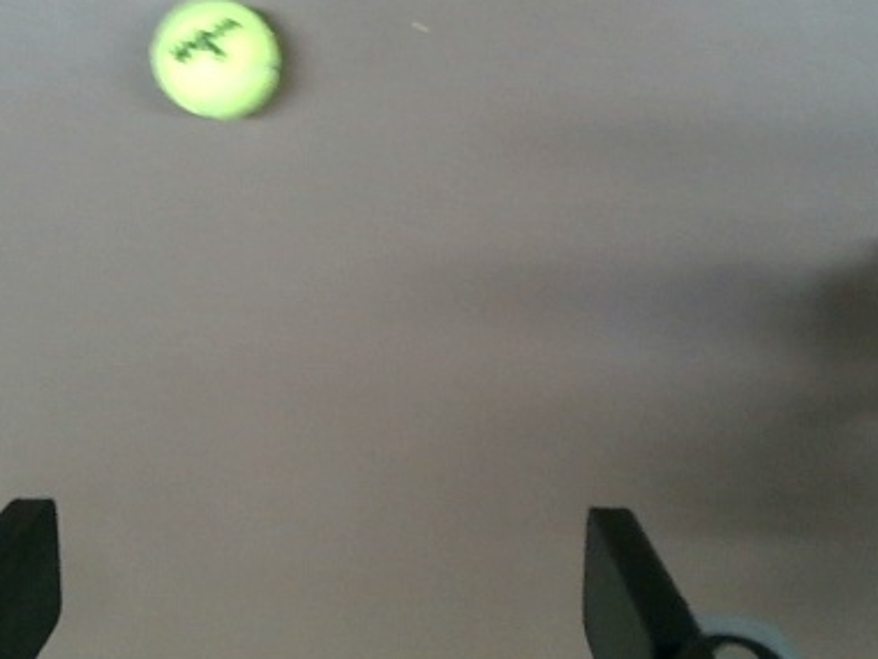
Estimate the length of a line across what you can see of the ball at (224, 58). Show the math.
True size ≈ 7.4 cm
Opposite edges: (151, 58), (280, 58)
Apparent size = 280 - 151 = 129 px
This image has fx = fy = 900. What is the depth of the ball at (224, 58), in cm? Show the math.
Depth = focal length × true size / apparent size = 900 × 7.4 / 129 = 51.6 cm
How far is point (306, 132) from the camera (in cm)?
56.6
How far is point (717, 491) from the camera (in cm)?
61.4
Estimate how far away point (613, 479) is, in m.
0.613
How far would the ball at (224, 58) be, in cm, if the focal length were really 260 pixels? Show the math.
Depth = focal length × true size / apparent size = 260 × 7.4 / 129 = 14.9 cm
